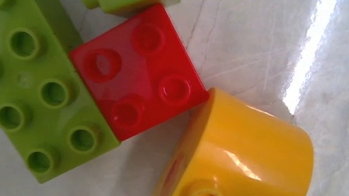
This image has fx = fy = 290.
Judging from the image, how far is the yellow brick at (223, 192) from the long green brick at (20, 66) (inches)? roughly 2.7 inches
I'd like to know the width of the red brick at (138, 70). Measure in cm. Around 3.1 centimetres across.
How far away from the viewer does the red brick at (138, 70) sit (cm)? 8.6 centimetres or so.
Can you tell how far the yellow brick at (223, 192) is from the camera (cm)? It's roughly 7.3 centimetres from the lens.
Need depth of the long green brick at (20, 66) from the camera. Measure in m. The long green brick at (20, 66) sits about 0.086 metres away.
